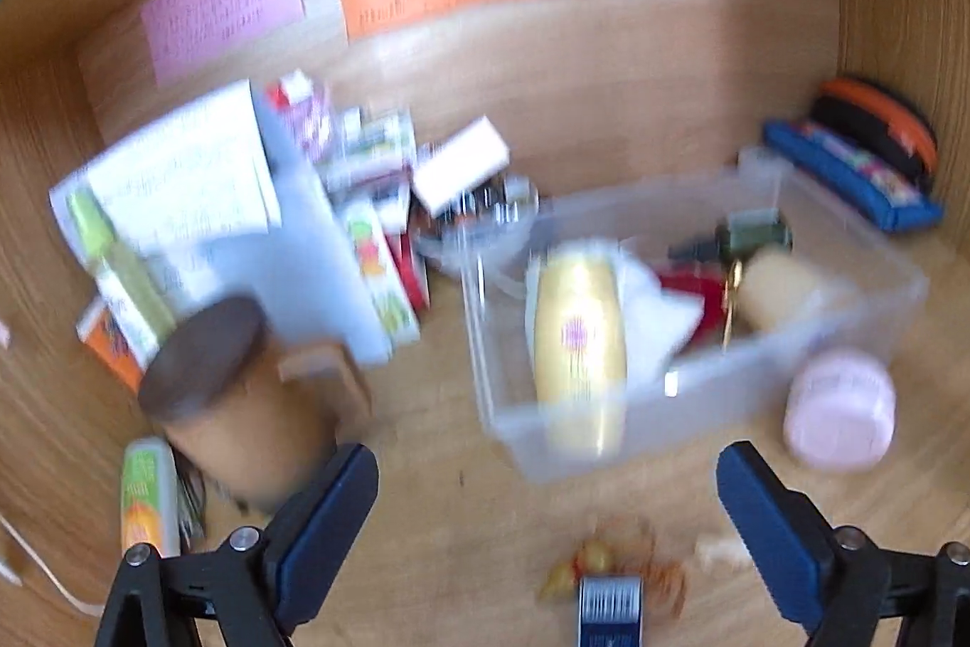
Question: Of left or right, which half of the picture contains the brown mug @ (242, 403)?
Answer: left

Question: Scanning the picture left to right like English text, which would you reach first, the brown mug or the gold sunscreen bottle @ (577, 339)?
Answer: the brown mug

